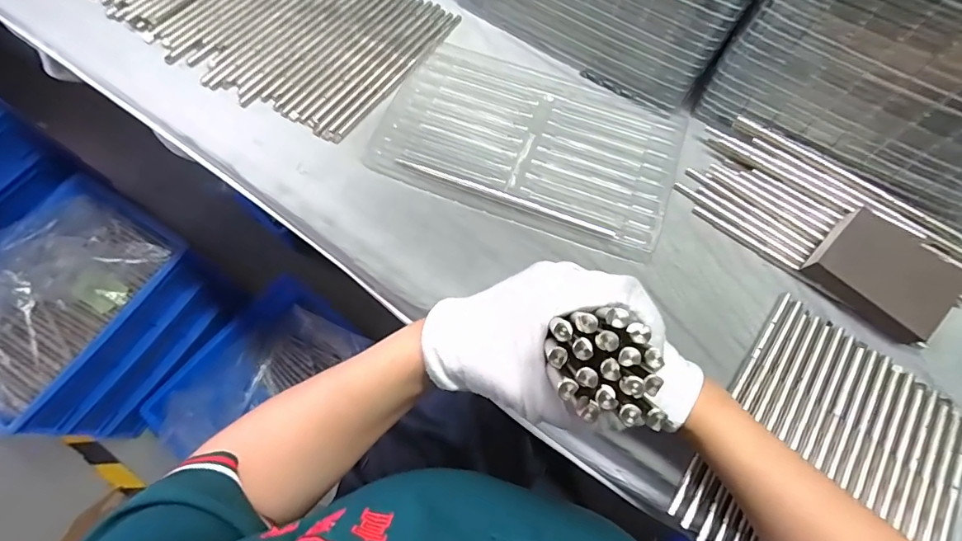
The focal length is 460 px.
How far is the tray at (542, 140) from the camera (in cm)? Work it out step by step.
Endpoints: (392, 99), (669, 195)
Real size ≈ 29.1 cm
Size in the image = √((669 - 392)² + (195 - 99)²) = 293 px
Depth = focal length · real size / size in the image = 460 · 29.1 / 293 = 45.7 cm
